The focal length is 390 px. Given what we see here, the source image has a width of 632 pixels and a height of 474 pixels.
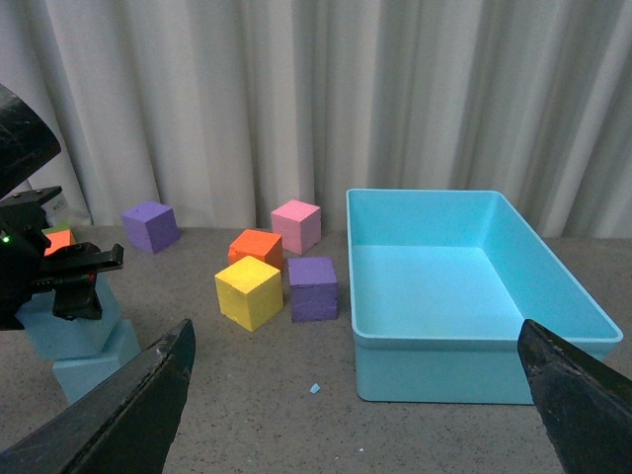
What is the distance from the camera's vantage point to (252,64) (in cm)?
62.0

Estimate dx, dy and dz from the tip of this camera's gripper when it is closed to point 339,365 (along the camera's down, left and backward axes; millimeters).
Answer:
(117, -17, -342)

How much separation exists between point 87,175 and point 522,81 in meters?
0.743

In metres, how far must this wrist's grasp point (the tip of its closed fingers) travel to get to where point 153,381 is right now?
0.047

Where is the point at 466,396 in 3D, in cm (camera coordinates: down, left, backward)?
(15.3, -14.8, -38.7)

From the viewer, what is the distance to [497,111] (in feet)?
2.167

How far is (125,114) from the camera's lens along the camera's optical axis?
61.4 centimetres

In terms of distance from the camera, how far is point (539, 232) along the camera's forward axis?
73.6 centimetres

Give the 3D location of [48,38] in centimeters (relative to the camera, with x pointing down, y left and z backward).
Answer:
(-30.4, 39.9, -58.1)

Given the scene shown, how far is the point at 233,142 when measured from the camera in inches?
25.51

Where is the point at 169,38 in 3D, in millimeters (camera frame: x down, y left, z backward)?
(-300, 217, -573)

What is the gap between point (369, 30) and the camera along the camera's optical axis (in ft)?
1.897

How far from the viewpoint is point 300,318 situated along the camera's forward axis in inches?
19.71

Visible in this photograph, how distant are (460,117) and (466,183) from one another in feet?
0.464

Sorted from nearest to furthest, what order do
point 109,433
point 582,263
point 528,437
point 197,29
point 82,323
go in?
point 109,433 → point 82,323 → point 528,437 → point 197,29 → point 582,263

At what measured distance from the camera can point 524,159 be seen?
0.664 metres

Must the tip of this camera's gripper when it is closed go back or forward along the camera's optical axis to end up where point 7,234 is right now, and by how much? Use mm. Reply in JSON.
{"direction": "forward", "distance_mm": 164}

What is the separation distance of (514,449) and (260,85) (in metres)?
0.589

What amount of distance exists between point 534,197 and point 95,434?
0.798 m

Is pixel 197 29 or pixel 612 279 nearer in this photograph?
pixel 197 29

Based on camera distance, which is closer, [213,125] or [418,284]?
[418,284]

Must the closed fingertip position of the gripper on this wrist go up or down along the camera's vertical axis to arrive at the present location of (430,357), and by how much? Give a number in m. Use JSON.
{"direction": "down", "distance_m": 0.082}

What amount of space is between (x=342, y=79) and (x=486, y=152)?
0.288 meters

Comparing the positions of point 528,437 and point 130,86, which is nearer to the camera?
point 528,437

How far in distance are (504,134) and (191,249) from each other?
56.7 centimetres

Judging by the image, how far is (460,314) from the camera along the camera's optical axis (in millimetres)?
514

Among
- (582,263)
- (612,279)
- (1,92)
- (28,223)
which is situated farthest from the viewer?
(582,263)
